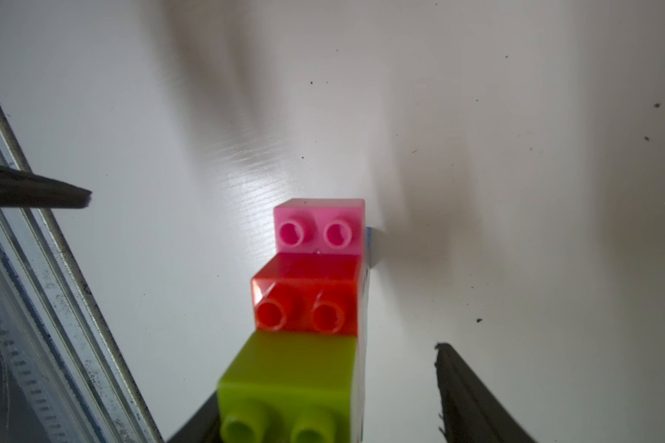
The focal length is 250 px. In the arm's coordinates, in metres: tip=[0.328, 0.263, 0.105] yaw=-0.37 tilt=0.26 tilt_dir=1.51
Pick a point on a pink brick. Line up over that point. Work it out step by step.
Pink brick: at (319, 225)
Where the gripper would land: (357, 261)
Offset right in the picture ≈ -0.011 m
Offset up in the picture ≈ 0.050 m
Picture right, in the arm's axes = (cos(yaw), sin(yaw)) = (cos(-0.37), sin(-0.37)) = (0.932, -0.362)
Picture up, in the arm's axes = (-sin(yaw), cos(yaw)) = (0.362, 0.932)
Move = offset right × picture right + offset up × picture up = -0.011 × (0.932, -0.362) + 0.050 × (0.362, 0.932) = (0.008, 0.051) m
Goal = tip + move = (0.328, 0.263) + (0.008, 0.051) = (0.336, 0.314) m
Distance to move = √(0.008² + 0.051²) = 0.052 m
Lined up to begin with (within 0.02 m)? 0.052 ≥ 0.02, so no
